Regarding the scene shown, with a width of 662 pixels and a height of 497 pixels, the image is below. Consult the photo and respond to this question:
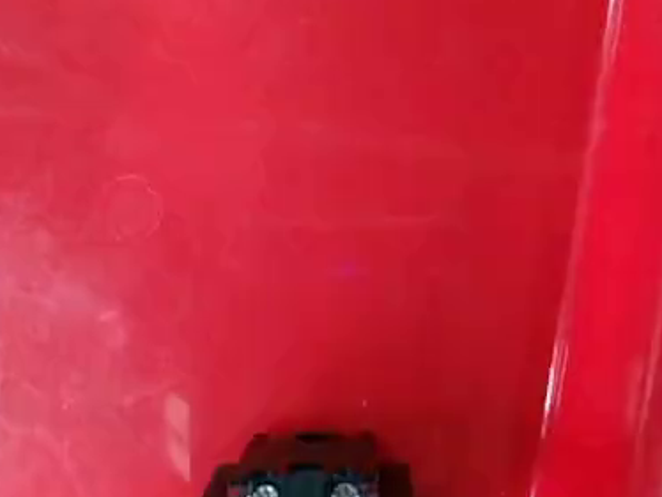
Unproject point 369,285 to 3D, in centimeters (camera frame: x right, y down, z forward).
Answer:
(0.9, 0.9, 16.5)

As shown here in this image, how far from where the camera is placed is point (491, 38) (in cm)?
16.3

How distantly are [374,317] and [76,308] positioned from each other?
7.2 centimetres

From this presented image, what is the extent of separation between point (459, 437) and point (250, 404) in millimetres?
51

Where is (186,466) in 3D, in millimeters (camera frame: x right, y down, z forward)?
(-35, 53, 167)

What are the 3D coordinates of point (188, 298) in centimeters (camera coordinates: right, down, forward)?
(-3.4, 1.2, 16.7)

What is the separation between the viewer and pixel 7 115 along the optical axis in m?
0.170

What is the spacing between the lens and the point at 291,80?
0.166m

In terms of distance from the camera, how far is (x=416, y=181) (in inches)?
6.47

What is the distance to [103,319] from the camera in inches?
6.63

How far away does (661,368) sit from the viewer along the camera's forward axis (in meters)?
0.133

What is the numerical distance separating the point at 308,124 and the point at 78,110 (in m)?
0.056

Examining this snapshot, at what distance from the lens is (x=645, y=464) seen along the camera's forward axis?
0.440 feet

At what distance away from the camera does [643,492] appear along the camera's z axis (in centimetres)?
13.4

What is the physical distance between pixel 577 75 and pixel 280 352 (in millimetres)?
97

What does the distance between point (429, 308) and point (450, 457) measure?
0.119 feet

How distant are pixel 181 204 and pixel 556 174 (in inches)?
3.56

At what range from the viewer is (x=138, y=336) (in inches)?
6.61
